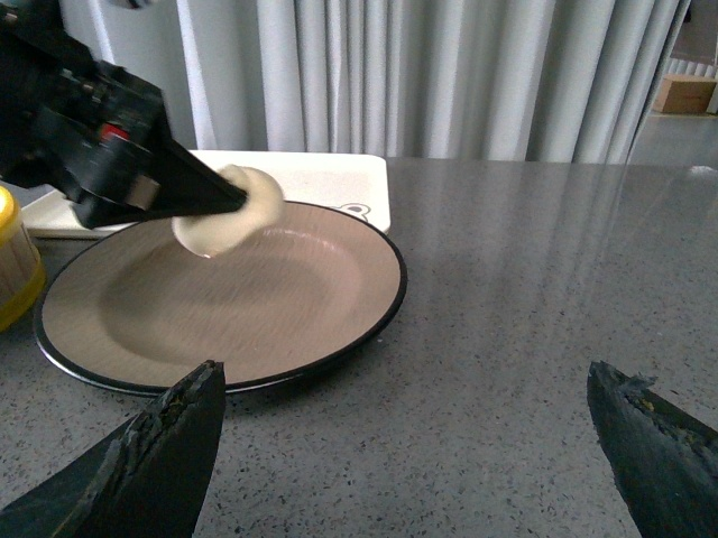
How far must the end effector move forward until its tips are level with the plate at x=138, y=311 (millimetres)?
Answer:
161 millimetres.
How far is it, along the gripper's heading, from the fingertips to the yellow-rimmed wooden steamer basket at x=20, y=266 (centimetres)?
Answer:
Approximately 20.8 centimetres.
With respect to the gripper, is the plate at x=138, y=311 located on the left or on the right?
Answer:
Hmm, left.
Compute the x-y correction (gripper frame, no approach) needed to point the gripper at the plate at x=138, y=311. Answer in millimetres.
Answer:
It's 152 millimetres to the left and 95 millimetres down in the gripper's frame.
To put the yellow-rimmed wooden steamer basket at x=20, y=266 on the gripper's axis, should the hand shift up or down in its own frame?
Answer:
Shift down.
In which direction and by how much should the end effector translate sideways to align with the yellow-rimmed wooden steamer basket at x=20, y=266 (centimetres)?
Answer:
Looks like 25.8 centimetres to the left.
